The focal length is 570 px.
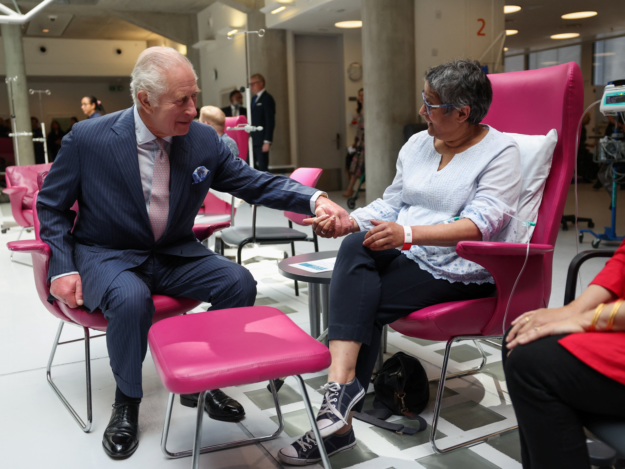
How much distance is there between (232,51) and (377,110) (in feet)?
16.2

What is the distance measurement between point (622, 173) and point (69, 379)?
16.2ft

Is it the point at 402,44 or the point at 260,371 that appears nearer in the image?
the point at 260,371

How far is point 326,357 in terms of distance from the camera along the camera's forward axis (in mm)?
1399

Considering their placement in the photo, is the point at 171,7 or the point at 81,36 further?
the point at 81,36

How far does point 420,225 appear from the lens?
188cm

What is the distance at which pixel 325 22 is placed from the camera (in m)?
9.50

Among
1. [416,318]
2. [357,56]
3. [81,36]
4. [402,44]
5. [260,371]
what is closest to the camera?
[260,371]

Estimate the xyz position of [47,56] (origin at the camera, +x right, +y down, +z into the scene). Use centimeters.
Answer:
(-705, -473, 1511)

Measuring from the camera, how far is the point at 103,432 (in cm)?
195

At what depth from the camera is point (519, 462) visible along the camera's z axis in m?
1.73

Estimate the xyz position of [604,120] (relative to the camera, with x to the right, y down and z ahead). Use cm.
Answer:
(705, -274, 1398)

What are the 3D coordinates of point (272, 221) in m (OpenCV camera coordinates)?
(-0.50, -0.16, 7.05)

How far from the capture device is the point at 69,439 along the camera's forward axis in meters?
1.93

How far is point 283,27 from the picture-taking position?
991cm

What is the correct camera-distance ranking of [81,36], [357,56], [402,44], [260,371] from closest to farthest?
[260,371]
[402,44]
[357,56]
[81,36]

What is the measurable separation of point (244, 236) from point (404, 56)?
479 centimetres

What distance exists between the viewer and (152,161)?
206cm

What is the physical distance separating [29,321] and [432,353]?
91.0 inches

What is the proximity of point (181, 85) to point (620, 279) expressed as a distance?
55.4 inches

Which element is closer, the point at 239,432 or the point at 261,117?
the point at 239,432

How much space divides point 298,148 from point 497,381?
8778mm

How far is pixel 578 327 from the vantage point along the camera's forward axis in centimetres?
124
